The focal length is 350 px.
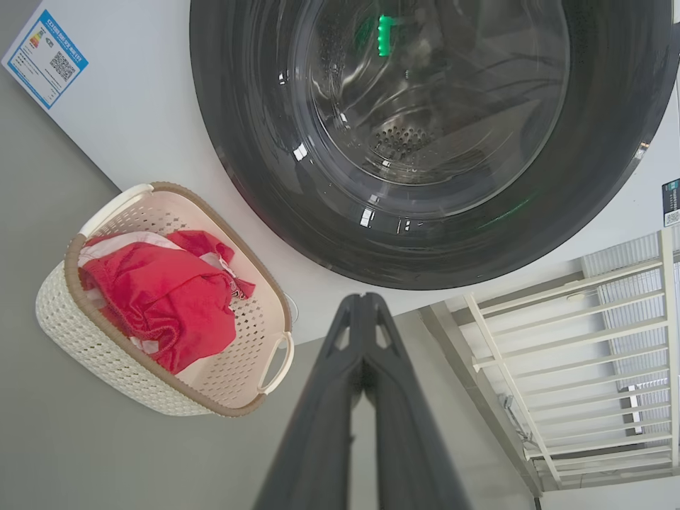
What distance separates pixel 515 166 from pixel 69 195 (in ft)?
1.907

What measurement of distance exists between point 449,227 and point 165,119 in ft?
1.385

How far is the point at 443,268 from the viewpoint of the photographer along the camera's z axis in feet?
1.571

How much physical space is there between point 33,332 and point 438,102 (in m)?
0.546

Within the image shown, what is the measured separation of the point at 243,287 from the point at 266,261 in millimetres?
58

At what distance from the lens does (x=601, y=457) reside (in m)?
1.857

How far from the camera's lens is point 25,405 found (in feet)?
1.161

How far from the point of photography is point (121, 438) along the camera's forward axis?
423 millimetres

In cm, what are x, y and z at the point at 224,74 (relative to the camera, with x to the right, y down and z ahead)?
(-14.0, -22.1, 43.0)

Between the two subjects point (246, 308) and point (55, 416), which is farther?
point (246, 308)

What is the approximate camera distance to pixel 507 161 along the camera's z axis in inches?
16.88

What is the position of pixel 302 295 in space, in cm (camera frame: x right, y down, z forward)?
(-6.0, 6.7, 57.4)

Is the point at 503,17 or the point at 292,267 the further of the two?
the point at 292,267

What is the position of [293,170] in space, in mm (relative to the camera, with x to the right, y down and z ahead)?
(-62, -116, 478)

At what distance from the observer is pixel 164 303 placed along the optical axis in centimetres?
45.7

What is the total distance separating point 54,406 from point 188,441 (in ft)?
0.609

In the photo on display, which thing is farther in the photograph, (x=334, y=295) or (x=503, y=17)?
(x=334, y=295)

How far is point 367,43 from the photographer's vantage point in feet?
1.303

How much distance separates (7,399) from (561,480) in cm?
279.3

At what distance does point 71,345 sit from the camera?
0.398m

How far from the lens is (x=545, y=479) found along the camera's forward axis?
2.052m
